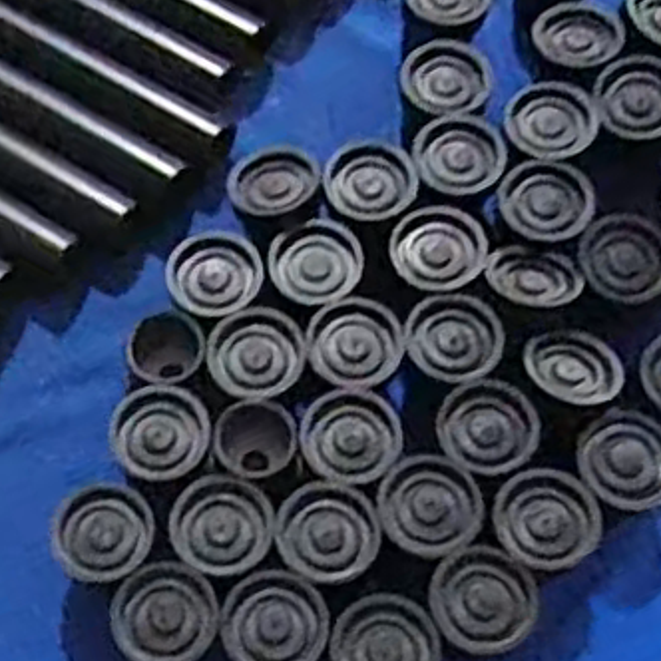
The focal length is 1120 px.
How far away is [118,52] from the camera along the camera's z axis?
478mm

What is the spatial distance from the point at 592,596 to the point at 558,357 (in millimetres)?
86

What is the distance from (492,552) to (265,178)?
0.164m

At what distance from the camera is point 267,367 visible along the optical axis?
404 millimetres

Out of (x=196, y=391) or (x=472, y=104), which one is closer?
(x=196, y=391)

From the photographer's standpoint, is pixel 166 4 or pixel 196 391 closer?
pixel 196 391

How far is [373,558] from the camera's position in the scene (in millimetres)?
374

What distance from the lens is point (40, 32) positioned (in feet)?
1.570

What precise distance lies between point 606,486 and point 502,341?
63 mm

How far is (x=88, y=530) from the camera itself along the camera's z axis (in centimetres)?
37.3

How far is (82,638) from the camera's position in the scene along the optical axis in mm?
384

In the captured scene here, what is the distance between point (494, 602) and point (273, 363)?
0.113 metres

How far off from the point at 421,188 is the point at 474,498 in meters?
0.125

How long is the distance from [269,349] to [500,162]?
0.388 feet

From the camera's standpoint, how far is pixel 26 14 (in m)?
0.484

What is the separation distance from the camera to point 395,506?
0.383 m

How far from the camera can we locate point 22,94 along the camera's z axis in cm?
46.6

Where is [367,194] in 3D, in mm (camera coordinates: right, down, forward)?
(13, -51, 436)

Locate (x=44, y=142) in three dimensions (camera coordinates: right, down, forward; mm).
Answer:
(-117, -76, 458)

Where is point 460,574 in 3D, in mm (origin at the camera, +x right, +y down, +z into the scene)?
(43, 82, 374)
